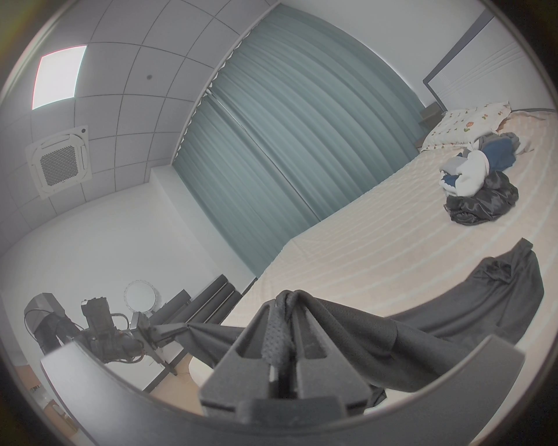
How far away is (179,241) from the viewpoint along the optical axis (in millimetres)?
2338

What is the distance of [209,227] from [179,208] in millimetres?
633

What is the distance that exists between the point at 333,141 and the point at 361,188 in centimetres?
58.7

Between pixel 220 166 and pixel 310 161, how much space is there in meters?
1.363

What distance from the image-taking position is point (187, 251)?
7.709 ft

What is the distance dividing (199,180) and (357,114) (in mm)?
2518

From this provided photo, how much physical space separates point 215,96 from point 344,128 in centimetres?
186.1

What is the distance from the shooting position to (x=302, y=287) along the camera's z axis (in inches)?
24.65

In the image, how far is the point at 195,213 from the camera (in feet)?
8.210

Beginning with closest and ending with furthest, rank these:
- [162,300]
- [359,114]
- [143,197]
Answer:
1. [359,114]
2. [162,300]
3. [143,197]

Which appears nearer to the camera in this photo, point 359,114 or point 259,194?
point 359,114

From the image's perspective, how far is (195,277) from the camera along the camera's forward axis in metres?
2.227

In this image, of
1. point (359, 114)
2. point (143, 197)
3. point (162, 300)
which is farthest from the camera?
point (143, 197)

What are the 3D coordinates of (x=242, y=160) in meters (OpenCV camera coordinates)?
(-0.482, -0.847, 1.925)

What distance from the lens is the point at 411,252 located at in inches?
13.24

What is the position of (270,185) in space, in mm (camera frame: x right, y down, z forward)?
(-99, -490, 1903)

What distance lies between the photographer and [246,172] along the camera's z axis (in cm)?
197.7

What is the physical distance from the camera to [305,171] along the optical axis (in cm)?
165.4

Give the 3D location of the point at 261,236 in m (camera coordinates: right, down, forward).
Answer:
(-0.251, 0.207, 2.294)

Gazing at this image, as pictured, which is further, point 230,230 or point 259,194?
point 230,230

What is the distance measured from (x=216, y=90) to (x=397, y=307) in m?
2.777

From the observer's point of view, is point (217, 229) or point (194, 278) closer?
point (194, 278)

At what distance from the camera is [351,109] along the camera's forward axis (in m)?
1.193
